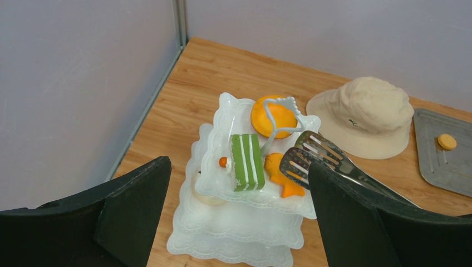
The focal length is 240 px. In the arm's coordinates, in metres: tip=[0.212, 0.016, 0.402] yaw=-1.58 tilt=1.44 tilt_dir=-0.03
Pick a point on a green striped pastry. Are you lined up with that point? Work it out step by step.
Green striped pastry: at (248, 169)
Going straight down, the gripper lands at: (220, 236)
Offset right in the image ≈ 0.023 m
Offset up in the image ≈ 0.049 m
Image right, in the arm's axes = (cos(yaw), sin(yaw)) = (cos(-1.58), sin(-1.58)) = (-0.009, -1.000)
Image up, in the arm's axes = (-sin(yaw), cos(yaw)) = (1.000, -0.009)
Move = offset right × image right + offset up × image up = 0.023 × (-0.009, -1.000) + 0.049 × (1.000, -0.009) = (0.049, -0.023) m
New position = tip + move = (0.212, 0.016) + (0.049, -0.023) = (0.261, -0.007) m
Distance to move = √(0.049² + (-0.023)²) = 0.054 m
Lined up (within 0.02 m)? 0.054 ≥ 0.02, so no
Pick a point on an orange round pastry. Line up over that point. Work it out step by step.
Orange round pastry: at (284, 117)
Going straight down, the gripper lands at: (220, 236)
Offset right in the image ≈ 0.067 m
Offset up in the image ≈ 0.122 m
Image right, in the arm's axes = (cos(yaw), sin(yaw)) = (cos(-1.58), sin(-1.58)) = (-0.009, -1.000)
Image up, in the arm's axes = (-sin(yaw), cos(yaw)) = (1.000, -0.009)
Move = offset right × image right + offset up × image up = 0.067 × (-0.009, -1.000) + 0.122 × (1.000, -0.009) = (0.121, -0.068) m
New position = tip + move = (0.212, 0.016) + (0.121, -0.068) = (0.333, -0.052) m
Distance to move = √(0.121² + (-0.068)²) = 0.139 m
Lined up before the move (within 0.02 m)? 0.139 ≥ 0.02, so no
